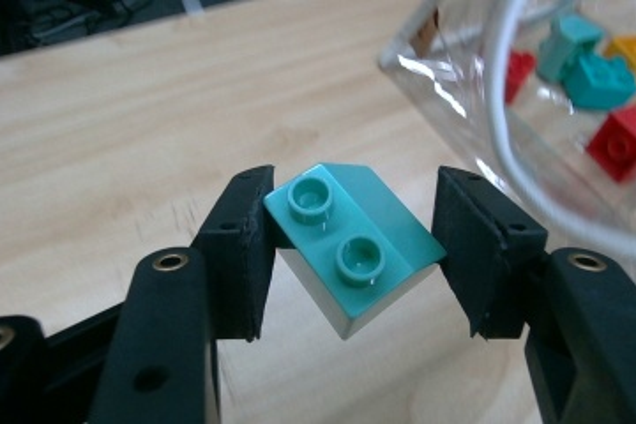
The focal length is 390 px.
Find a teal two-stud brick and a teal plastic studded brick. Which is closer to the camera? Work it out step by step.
Teal two-stud brick: at (361, 253), depth ≈ 9.2 cm
Teal plastic studded brick: at (601, 82), depth ≈ 24.9 cm
Depths: 9.2 < 24.9
Closer: teal two-stud brick
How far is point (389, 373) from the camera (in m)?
0.167
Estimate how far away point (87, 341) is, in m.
0.066
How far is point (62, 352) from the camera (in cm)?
6.3
